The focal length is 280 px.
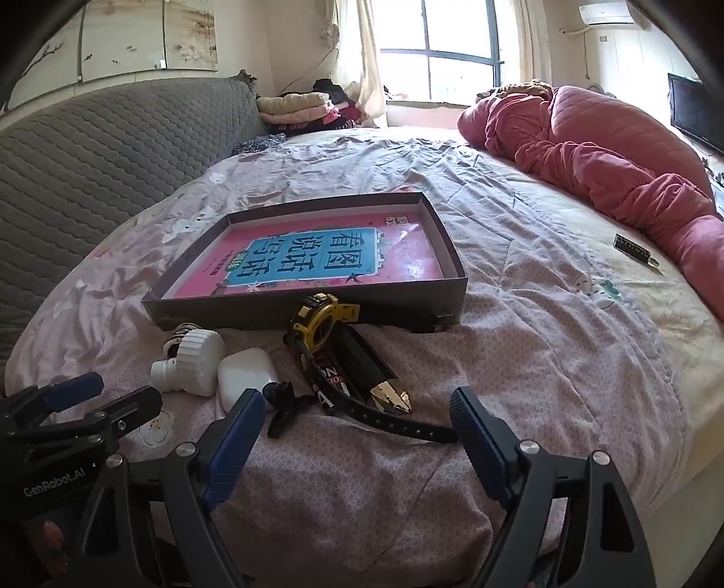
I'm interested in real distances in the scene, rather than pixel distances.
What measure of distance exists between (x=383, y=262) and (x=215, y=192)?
1.793ft

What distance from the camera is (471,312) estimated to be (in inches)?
8.42

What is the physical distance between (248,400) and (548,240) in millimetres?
367

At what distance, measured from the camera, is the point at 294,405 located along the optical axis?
0.165 m

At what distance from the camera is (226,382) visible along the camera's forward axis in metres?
0.174

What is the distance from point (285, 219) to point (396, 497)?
1.265 feet

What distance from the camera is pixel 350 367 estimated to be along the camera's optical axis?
0.182m

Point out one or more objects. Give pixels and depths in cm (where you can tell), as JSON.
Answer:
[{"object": "yellow tape measure", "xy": [323, 321], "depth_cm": 18.6}, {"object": "black strap", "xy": [402, 427], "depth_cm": 14.3}, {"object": "small black clip", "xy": [285, 407], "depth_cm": 16.0}, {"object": "pink quilt", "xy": [610, 163]}, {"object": "white earbud case", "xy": [246, 372], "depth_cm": 18.0}, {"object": "black-and-gold box", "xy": [371, 375], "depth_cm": 16.9}]

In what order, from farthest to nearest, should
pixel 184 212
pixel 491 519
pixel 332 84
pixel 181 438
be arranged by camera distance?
pixel 332 84, pixel 184 212, pixel 181 438, pixel 491 519

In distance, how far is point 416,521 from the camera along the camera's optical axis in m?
0.112

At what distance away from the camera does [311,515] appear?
0.382 feet

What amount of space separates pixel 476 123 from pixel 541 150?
0.373 meters

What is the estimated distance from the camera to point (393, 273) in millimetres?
257

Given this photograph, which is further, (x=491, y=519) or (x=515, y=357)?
(x=515, y=357)

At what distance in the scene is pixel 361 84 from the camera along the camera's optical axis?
1.926 meters

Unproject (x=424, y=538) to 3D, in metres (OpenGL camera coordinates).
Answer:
(0.033, -0.112, -0.104)

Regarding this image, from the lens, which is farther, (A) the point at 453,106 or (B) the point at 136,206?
(A) the point at 453,106

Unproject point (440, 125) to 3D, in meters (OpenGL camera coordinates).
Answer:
(0.837, 1.971, -2.281)
